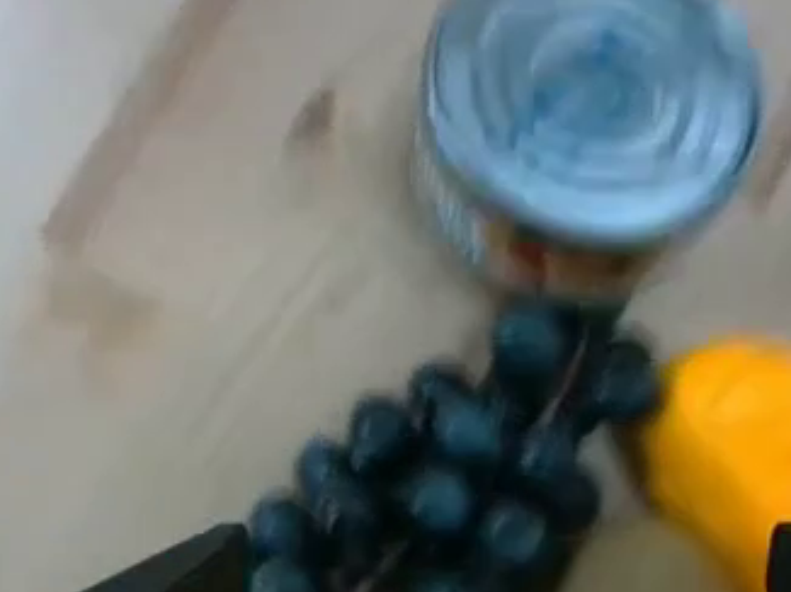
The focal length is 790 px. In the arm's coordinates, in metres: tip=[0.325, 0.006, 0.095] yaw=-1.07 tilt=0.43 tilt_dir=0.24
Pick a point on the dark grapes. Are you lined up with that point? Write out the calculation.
Dark grapes: pixel (437, 542)
Where the gripper would land: (453, 519)
Gap right in the image: about -0.003 m
Gap up in the image: about -0.005 m
Image right, in the arm's axes = (cos(yaw), sin(yaw)) = (cos(-1.07), sin(-1.07)) = (0.480, -0.877)
Image up, in the arm's axes = (-sin(yaw), cos(yaw)) = (0.877, 0.480)
Move = gap right * image right + gap up * image up = -0.003 * (0.480, -0.877) + (-0.005) * (0.877, 0.480) = (-0.006, 0.000) m
New position = tip + move = (0.325, 0.006) + (-0.006, 0.000) = (0.319, 0.006) m
Distance to move = sqrt((-0.006)^2 + 0.000^2) = 0.006 m
Lined up (within 0.02 m)? 0.006 < 0.02, so yes
